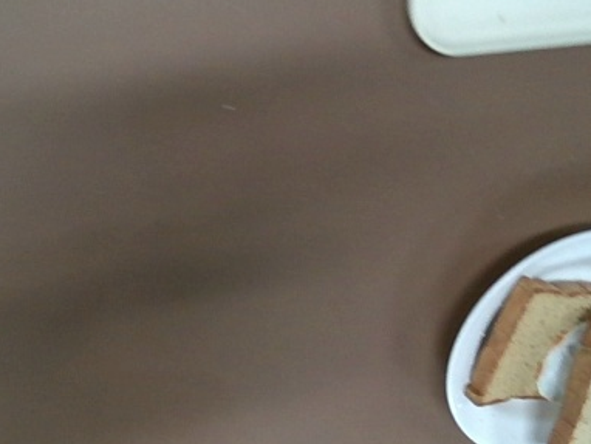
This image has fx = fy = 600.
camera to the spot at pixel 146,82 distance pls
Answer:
14.7 inches
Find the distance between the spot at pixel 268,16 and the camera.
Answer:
14.9 inches
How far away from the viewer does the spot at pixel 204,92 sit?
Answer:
15.1 inches
